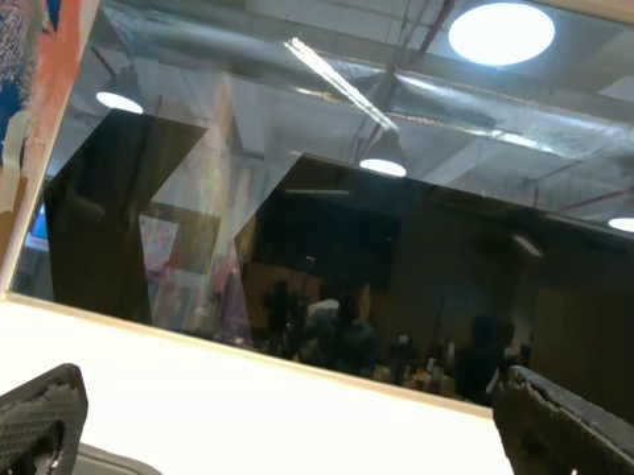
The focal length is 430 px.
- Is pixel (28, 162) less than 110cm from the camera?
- yes
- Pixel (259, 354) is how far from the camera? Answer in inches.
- Somewhere near 33.4in.
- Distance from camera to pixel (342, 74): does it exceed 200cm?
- no
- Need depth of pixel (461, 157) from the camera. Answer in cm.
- Maybe 94.2cm.
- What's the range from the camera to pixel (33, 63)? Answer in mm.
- I'd say 744mm.
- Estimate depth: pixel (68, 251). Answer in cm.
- The camera is 84.7cm from pixel (68, 251).
